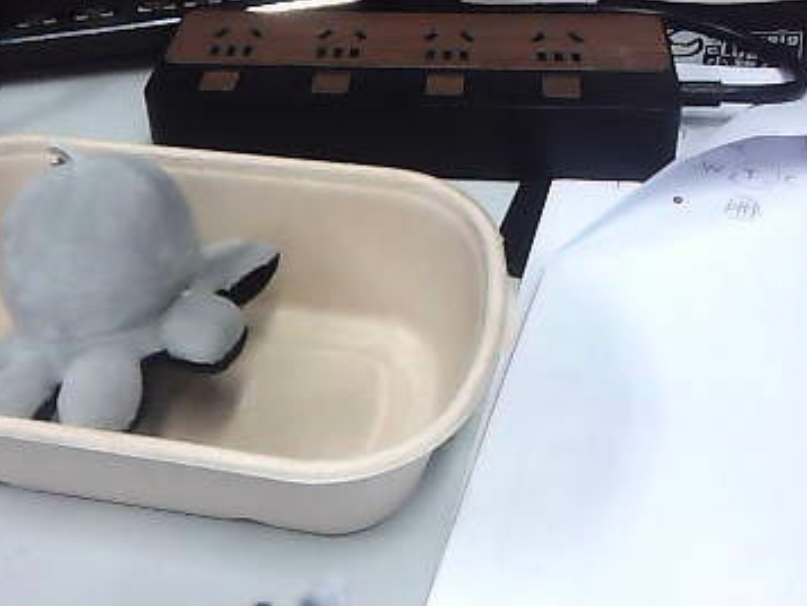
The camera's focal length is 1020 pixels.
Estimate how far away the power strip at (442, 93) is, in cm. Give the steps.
Real size ≈ 19.2 cm
Opposite edges: (145, 93), (677, 93)
Size in pixels = 677 - 145 = 532 px
Distance = focal length × real size / size in pixels = 1020 × 19.2 / 532 = 36.8 cm
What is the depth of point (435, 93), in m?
0.369
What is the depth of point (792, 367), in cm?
30.1
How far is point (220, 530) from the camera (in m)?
0.263
